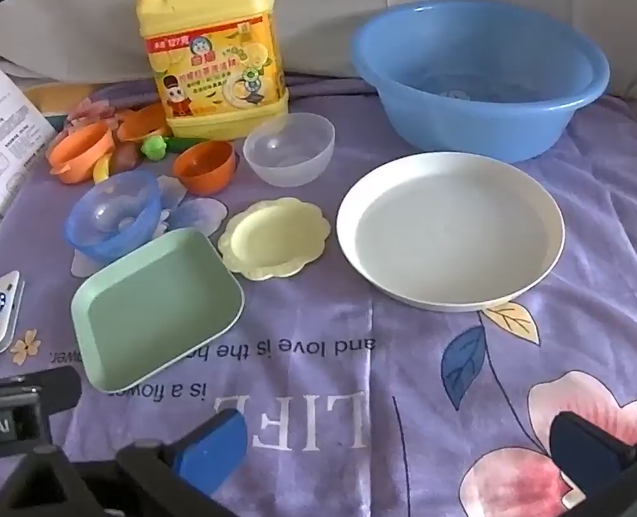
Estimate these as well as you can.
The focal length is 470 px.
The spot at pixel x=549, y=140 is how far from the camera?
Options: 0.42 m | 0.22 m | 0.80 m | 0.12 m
0.42 m
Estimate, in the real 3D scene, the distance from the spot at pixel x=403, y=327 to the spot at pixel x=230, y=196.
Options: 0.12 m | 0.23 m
0.23 m
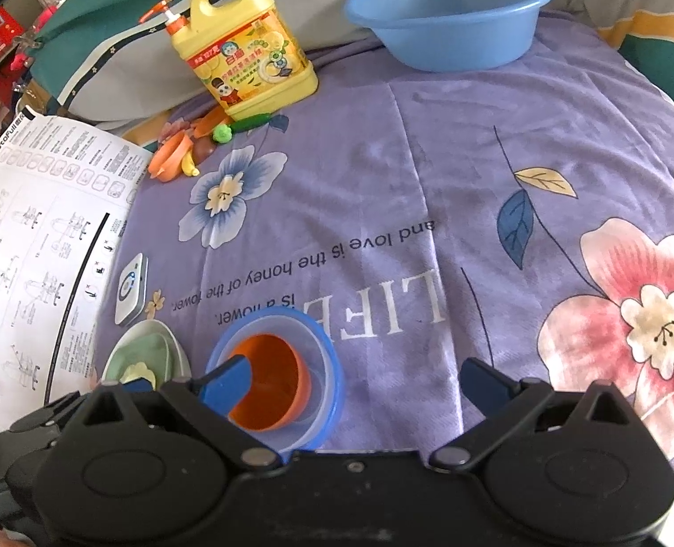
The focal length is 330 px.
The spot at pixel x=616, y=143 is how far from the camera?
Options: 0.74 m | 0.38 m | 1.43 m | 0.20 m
0.20 m
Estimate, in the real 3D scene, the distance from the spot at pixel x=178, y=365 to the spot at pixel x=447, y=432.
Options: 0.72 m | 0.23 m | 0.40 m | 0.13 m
0.23 m
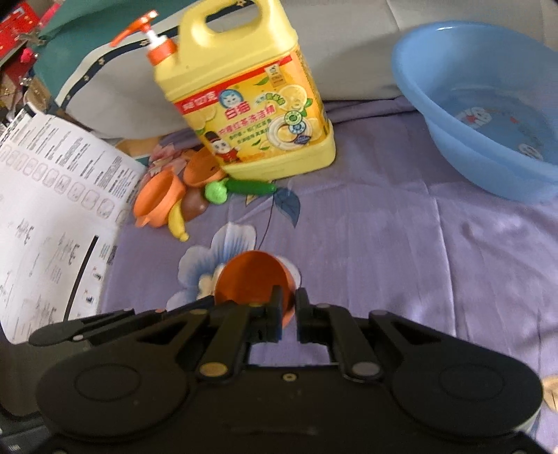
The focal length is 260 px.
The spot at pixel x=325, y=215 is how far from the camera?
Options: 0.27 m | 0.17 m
0.27 m
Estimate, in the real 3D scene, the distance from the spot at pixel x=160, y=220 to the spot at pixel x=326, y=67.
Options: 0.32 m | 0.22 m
0.32 m
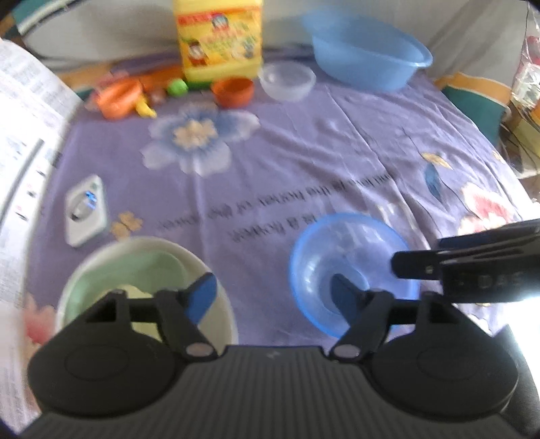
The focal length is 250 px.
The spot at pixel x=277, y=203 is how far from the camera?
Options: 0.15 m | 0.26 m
0.26 m
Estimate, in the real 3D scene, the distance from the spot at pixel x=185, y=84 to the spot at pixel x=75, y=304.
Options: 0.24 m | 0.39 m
0.39 m
